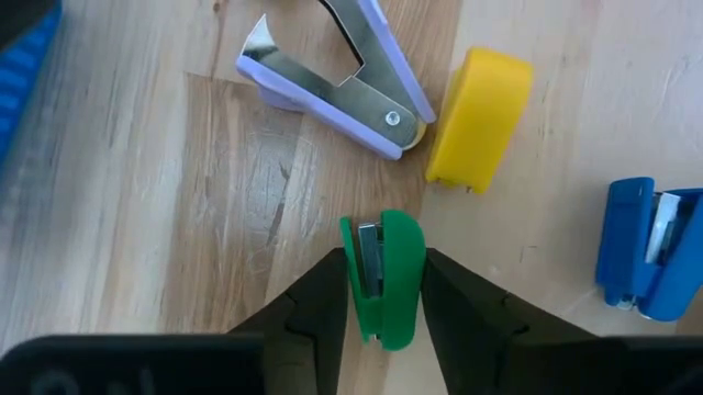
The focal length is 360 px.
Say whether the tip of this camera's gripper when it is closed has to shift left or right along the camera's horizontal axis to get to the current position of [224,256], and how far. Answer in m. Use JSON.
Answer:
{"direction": "left", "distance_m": 0.052}

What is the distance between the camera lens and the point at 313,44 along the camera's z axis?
0.380 ft

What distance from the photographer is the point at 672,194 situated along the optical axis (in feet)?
0.332

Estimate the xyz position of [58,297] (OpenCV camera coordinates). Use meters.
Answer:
(-0.096, 0.032, 0.115)

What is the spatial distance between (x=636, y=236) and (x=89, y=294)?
0.169 metres

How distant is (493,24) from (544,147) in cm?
4.3

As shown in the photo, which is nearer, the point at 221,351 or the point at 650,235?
the point at 221,351

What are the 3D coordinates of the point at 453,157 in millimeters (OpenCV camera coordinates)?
(28, -12, 99)

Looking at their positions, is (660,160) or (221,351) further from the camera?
(660,160)

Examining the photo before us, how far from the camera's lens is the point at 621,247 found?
10.5cm

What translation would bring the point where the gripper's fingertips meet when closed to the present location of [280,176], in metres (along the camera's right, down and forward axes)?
(-0.034, -0.027, 0.006)

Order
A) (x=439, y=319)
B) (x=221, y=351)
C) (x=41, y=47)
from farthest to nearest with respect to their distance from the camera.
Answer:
(x=41, y=47) → (x=439, y=319) → (x=221, y=351)

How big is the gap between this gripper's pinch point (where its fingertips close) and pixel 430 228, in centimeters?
1.8

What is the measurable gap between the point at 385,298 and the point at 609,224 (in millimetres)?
75

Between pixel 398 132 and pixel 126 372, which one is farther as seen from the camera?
pixel 398 132

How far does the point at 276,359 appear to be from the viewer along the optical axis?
0.038 metres

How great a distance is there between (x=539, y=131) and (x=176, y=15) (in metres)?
0.125

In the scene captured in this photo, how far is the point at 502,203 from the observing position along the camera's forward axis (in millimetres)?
114

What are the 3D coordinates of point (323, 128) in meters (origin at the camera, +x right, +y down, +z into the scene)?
(-0.010, -0.023, 0.115)

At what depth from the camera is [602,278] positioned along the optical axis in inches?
4.31

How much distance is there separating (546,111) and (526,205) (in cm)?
3.1

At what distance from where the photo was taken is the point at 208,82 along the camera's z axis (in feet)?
0.381

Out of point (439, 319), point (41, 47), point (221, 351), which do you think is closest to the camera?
point (221, 351)

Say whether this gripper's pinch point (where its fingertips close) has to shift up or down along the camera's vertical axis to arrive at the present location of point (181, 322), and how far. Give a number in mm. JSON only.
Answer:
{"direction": "down", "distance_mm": 20}

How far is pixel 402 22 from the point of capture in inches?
4.55

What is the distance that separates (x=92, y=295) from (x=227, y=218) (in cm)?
5.1

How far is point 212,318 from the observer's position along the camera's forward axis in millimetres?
114
